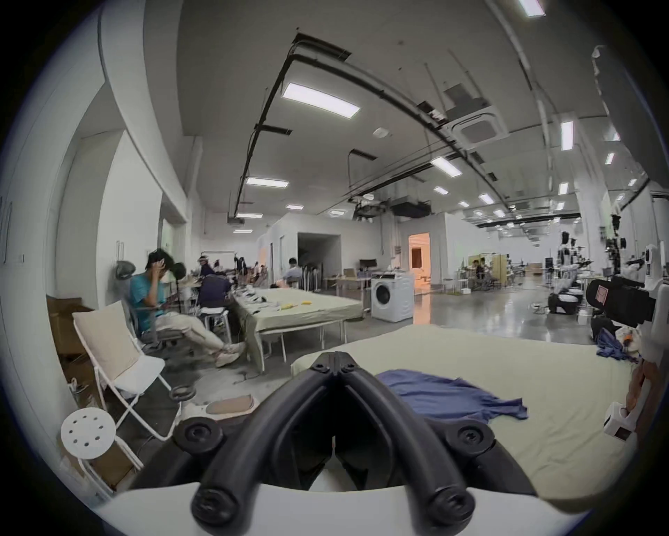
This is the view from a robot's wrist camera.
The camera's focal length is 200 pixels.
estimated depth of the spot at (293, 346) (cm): 229
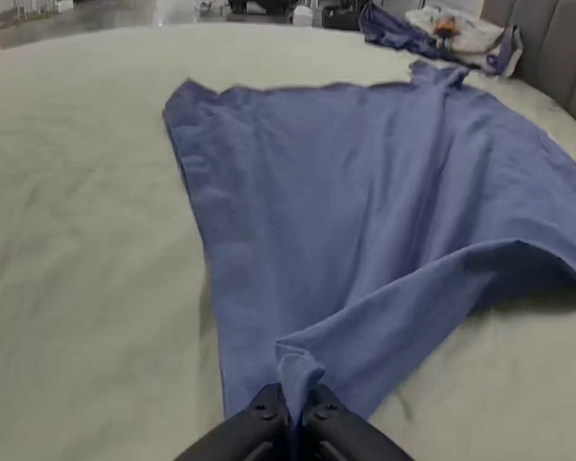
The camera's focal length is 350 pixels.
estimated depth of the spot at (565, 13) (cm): 62
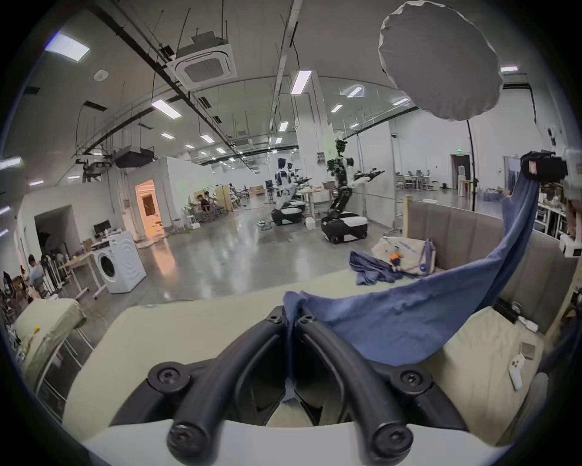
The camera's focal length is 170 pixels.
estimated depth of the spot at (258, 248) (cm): 291
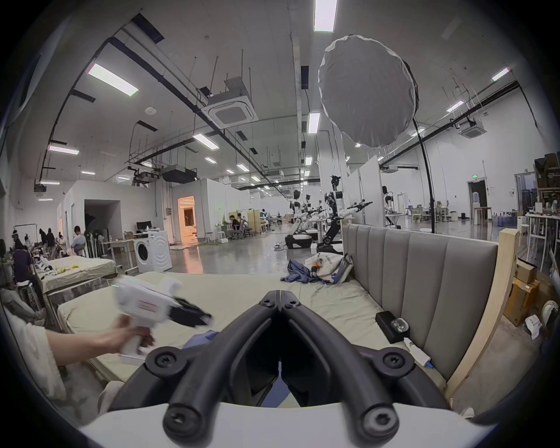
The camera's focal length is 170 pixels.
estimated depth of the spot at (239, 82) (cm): 388
